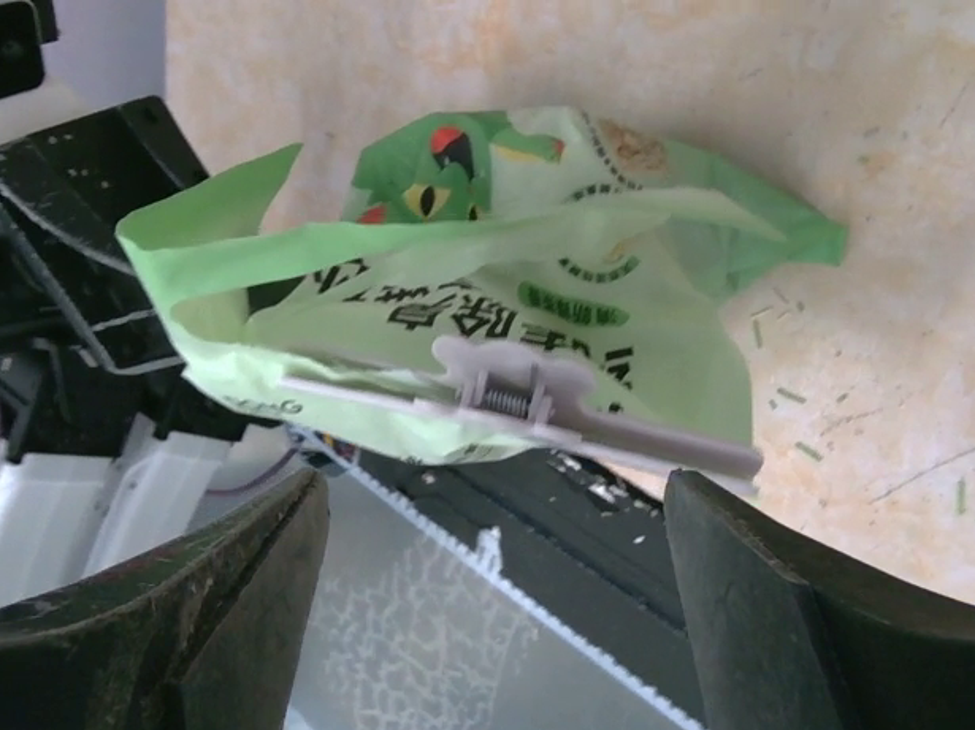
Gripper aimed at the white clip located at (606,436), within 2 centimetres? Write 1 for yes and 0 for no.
0
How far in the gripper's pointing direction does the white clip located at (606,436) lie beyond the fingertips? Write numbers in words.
Three centimetres.
